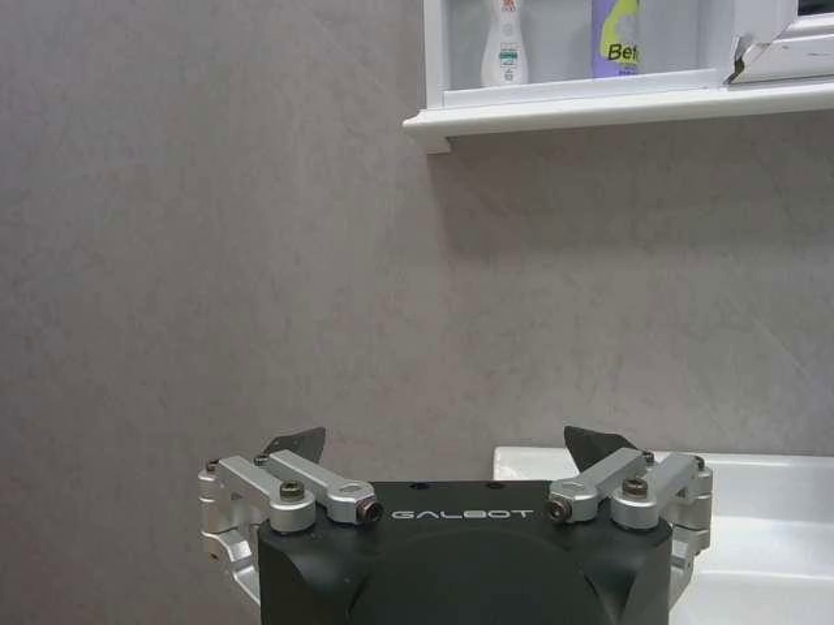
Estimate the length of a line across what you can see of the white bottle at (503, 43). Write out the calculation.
Actual span ≈ 3.7 cm
Opposite edges: (486, 43), (523, 43)
Span in the image = 523 - 486 = 37 px
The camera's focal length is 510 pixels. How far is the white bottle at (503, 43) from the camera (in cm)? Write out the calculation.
Depth = focal length · actual span / span in the image = 510 · 3.7 / 37 = 51.0 cm
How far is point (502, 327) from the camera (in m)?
0.625
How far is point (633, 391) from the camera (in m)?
0.606
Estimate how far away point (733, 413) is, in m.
0.589
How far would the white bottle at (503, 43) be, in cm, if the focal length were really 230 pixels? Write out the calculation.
Depth = focal length · actual span / span in the image = 230 · 3.7 / 37 = 23.0 cm
